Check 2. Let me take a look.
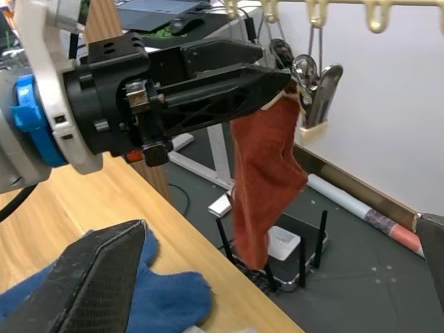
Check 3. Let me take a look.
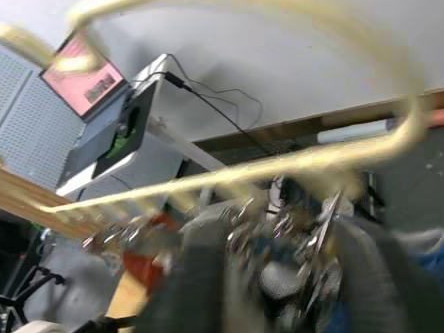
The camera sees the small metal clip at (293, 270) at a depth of 0.10 meters.
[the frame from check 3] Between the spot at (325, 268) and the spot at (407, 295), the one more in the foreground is the spot at (407, 295).
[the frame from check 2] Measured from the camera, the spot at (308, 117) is 0.22 meters away.
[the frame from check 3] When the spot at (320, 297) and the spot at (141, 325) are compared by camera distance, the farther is the spot at (320, 297).
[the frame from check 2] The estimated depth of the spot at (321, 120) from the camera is 0.22 meters.
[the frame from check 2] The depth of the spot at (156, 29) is 1.09 meters.
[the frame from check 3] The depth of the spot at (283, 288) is 0.10 meters.
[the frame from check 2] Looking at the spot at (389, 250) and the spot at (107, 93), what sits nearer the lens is the spot at (107, 93).
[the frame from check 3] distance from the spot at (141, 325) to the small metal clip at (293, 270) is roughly 0.04 meters
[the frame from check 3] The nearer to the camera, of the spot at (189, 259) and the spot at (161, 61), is the spot at (189, 259).
